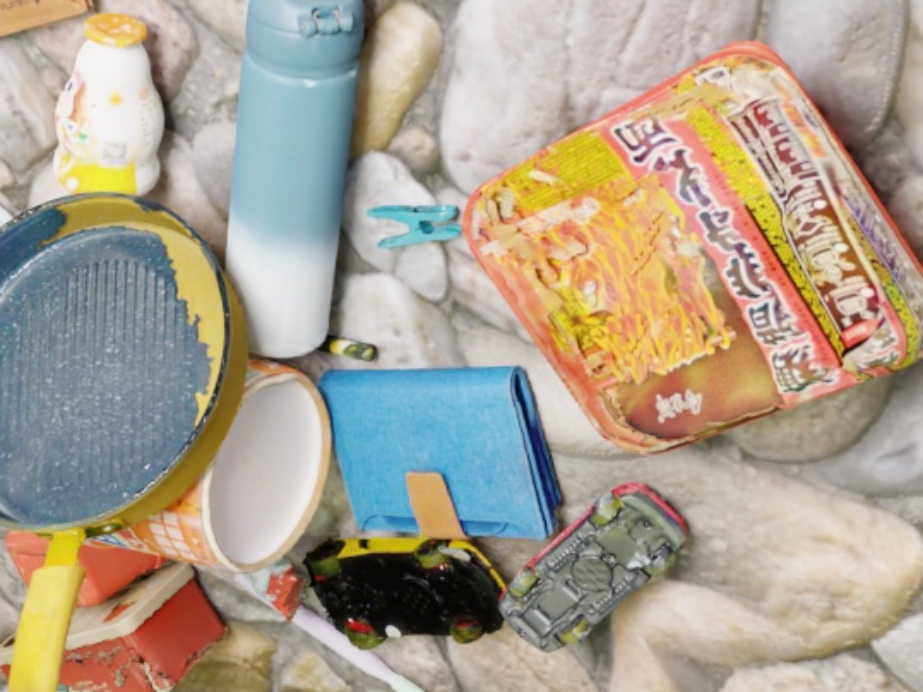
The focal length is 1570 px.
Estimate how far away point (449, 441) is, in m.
0.896
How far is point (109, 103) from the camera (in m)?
0.873
